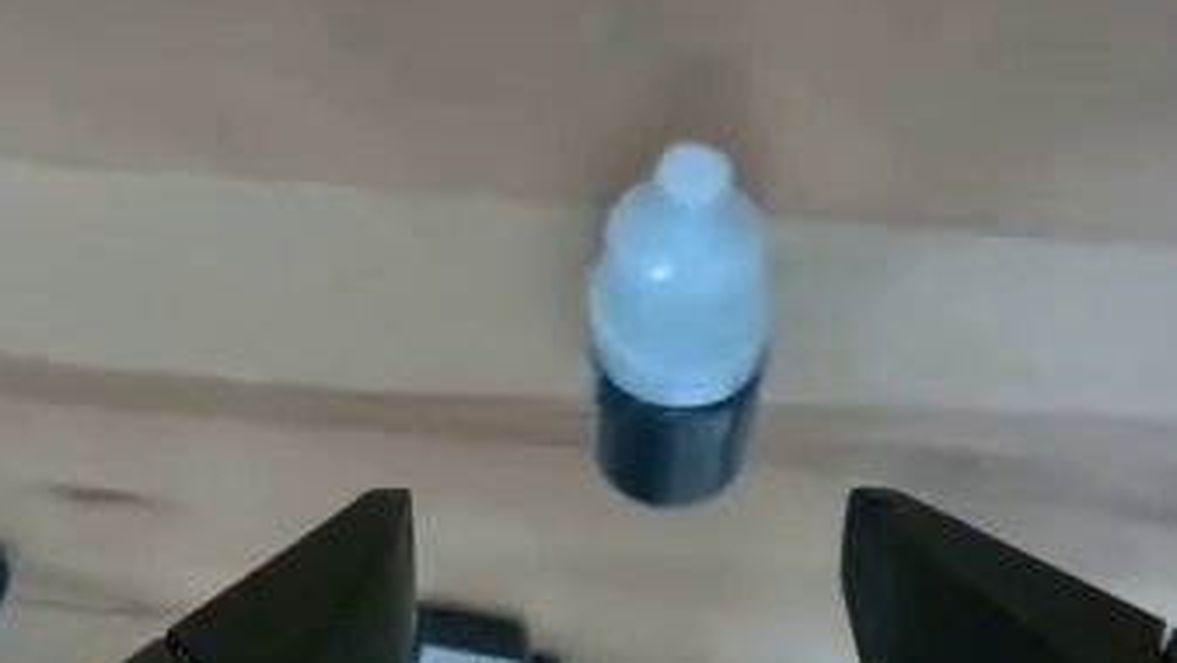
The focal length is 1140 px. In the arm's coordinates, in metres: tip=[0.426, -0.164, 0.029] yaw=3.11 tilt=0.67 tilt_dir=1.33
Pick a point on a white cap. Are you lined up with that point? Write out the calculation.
White cap: pixel (675, 385)
Spot straight below the gripper: (671, 426)
Gap right in the image ≈ 0.000 m
Gap up in the image ≈ 0.008 m
Image right, in the arm's axes = (cos(yaw), sin(yaw)) = (cos(3.11), sin(3.11)) = (-1.000, 0.032)
Image up, in the arm's axes = (-sin(yaw), cos(yaw)) = (-0.032, -1.000)
Move = gap right · image right + gap up · image up = 0.000 · (-1.000, 0.032) + 0.008 · (-0.032, -1.000) = (0.000, -0.008) m
Goal = tip + move = (0.426, -0.164) + (0.000, -0.008) = (0.426, -0.172) m
Length of the move = √(0.000² + (-0.008)²) = 0.008 m
Lined up (within 0.02 m)? 0.008 < 0.02, so yes
